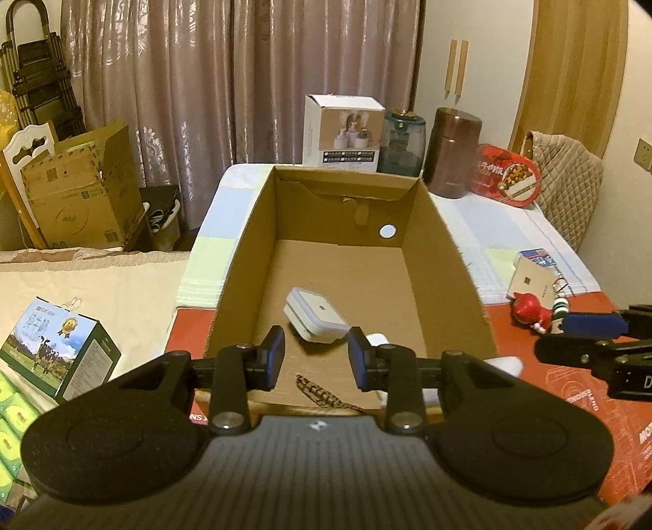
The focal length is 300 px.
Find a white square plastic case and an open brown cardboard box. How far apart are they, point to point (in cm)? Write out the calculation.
White square plastic case: pixel (316, 318), depth: about 30.8 cm
Open brown cardboard box: pixel (443, 261), depth: about 31.7 cm
Gap across the image: about 15.3 cm
Depth gap = 31.7 - 30.8 = 0.9 cm
Total distance = sqrt(gap across the image^2 + depth gap^2) = sqrt(15.3^2 + 0.9^2) = 15.3 cm
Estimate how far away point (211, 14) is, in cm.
101.7
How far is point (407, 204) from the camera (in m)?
0.43
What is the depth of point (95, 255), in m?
0.83
